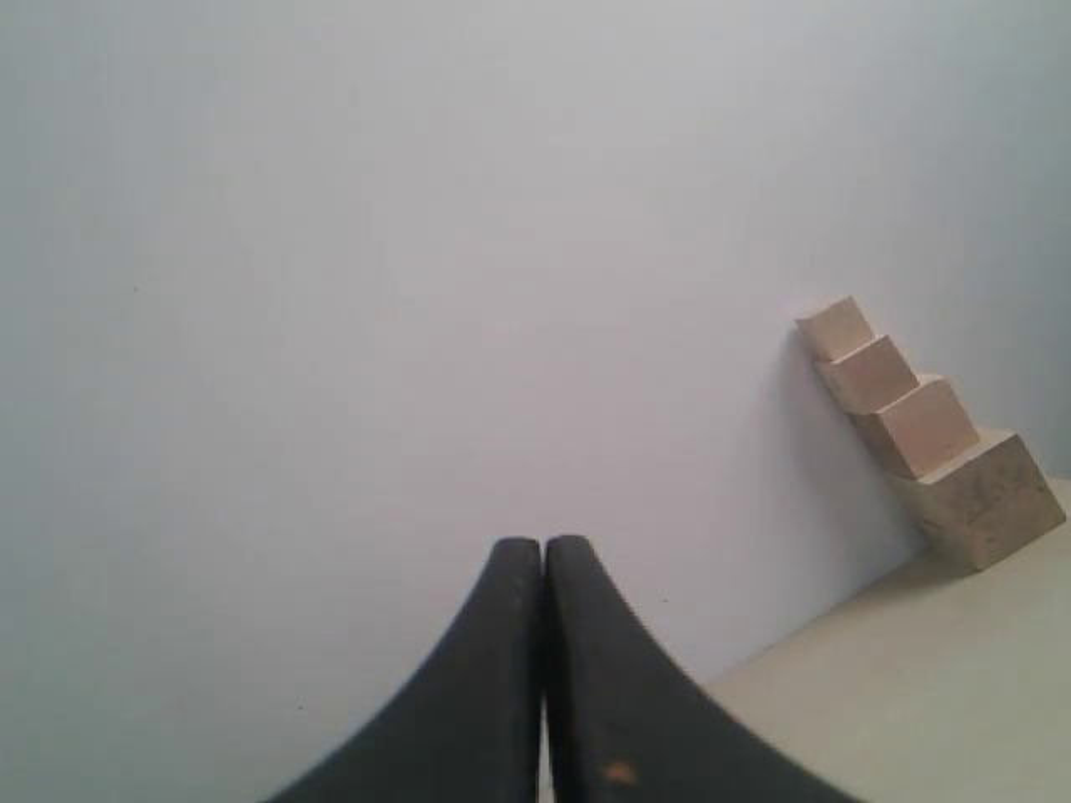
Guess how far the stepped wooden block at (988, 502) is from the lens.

Roughly 62.7 cm from the viewpoint.

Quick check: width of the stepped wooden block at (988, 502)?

I'd estimate 9.5 cm.

